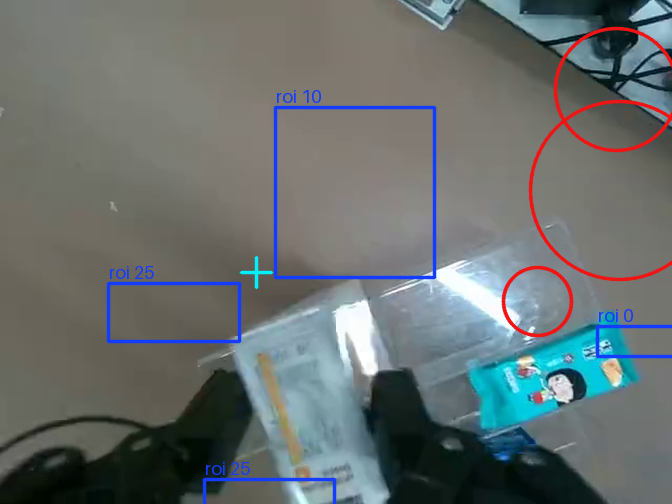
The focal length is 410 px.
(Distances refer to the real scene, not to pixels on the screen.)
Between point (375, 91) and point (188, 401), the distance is 401 millimetres.
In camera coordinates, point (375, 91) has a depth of 445 millimetres.
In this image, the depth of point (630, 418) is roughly 429 millimetres.
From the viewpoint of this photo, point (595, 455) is 431 millimetres away.
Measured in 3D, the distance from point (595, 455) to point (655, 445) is 62 millimetres.
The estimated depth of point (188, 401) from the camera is 451 millimetres.
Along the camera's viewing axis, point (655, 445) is 428 millimetres out.
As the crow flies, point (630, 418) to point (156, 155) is 591 millimetres.
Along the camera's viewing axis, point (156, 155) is 455 millimetres out.
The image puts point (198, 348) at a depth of 451 millimetres.
